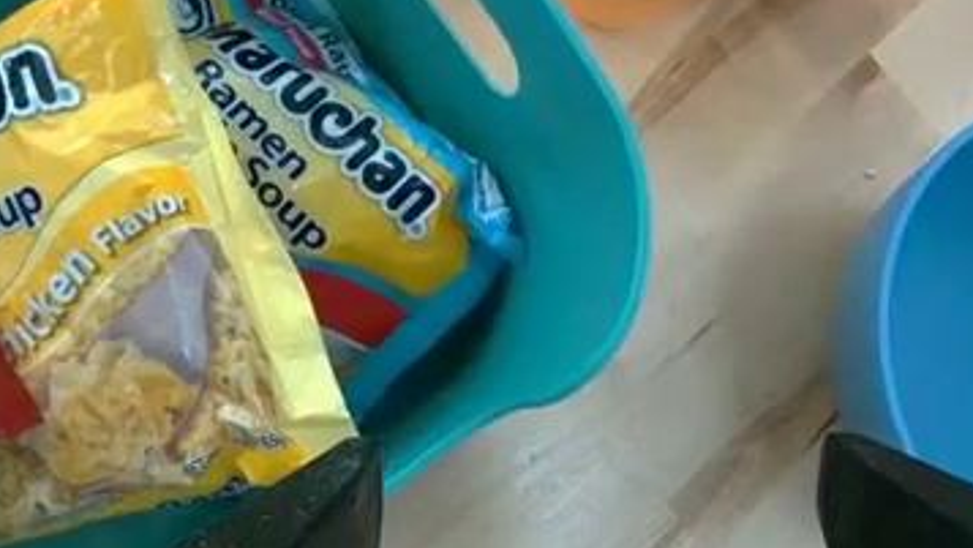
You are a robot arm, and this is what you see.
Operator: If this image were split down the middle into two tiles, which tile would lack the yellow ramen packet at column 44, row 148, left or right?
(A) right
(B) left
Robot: (A) right
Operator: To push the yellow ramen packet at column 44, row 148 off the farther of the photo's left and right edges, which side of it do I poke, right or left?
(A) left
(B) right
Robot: (A) left
